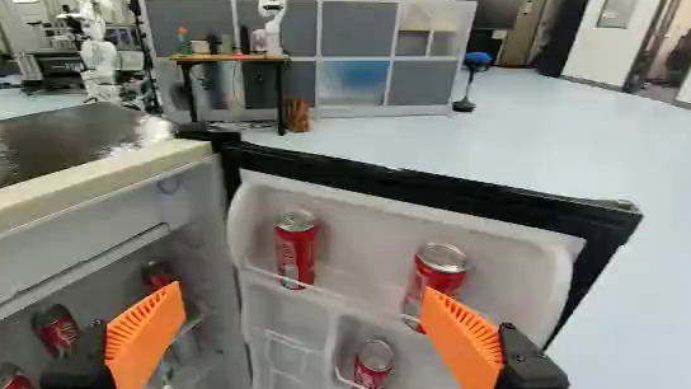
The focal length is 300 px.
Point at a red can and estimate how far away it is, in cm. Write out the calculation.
Location: (297, 225)
Edges: (292, 279), (297, 210)
Size in the image = sqrt((297 - 292)^2 + (279 - 210)^2) = 69 px
True size: about 9.2 cm
Depth = focal length * true size / size in the image = 300 * 9.2 / 69 = 40.0 cm
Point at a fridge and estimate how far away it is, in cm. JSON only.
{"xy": [66, 234], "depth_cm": 39.6}
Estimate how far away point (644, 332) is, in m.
1.139
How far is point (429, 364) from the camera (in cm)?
42.1
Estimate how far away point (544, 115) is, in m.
3.943
